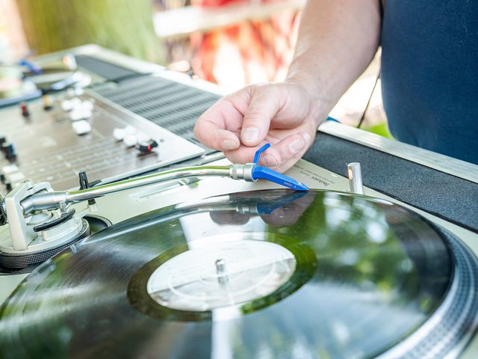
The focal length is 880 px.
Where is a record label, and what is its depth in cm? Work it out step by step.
Pixel: (220, 275)
Opposite edges: (147, 289), (295, 262)
Size in pixels = √((295 - 147)² + (289 - 262)²) = 150 px
Real size ≈ 10.0 cm
Distance from the camera = focal length · real size / size in pixels = 880 · 10.0 / 150 = 58.7 cm
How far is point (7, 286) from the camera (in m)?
0.656
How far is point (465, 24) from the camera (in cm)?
84.2
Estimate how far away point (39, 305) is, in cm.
58.2
